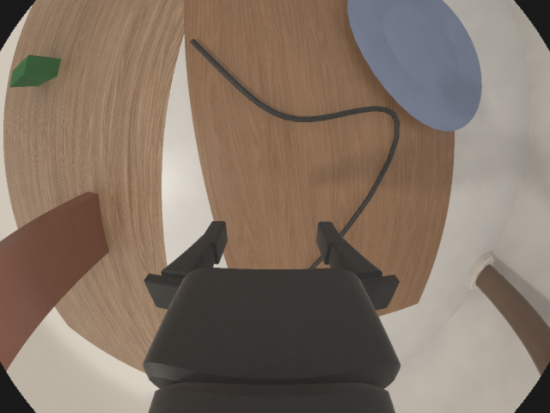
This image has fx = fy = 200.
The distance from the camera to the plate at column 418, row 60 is 13.8 cm.
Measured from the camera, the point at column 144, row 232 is 110.3 cm away.
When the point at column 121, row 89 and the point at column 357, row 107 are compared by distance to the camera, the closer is the point at column 357, row 107.
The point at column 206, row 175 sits 19.6 cm from the camera.
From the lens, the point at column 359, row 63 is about 15.1 cm away.
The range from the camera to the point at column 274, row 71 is 15.8 cm.
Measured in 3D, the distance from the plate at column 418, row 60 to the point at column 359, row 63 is 8.1 cm.
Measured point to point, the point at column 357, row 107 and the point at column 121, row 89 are 131.4 cm apart.
